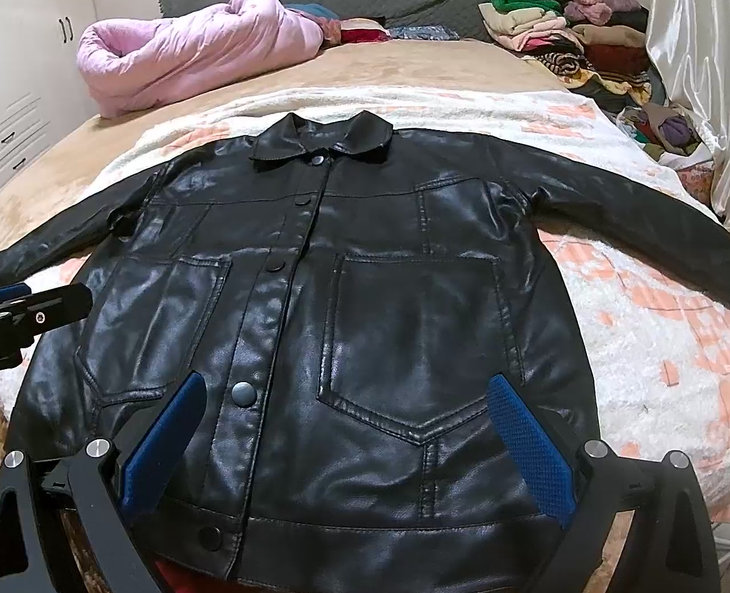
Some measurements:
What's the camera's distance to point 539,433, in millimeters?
Roughly 79 mm
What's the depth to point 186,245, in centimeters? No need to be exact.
Roughly 30 cm
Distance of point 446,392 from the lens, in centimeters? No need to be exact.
Roughly 19 cm
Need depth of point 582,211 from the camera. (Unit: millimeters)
Roughly 283 mm
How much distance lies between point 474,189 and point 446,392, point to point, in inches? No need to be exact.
Roughly 8 in
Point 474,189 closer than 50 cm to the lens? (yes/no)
Yes
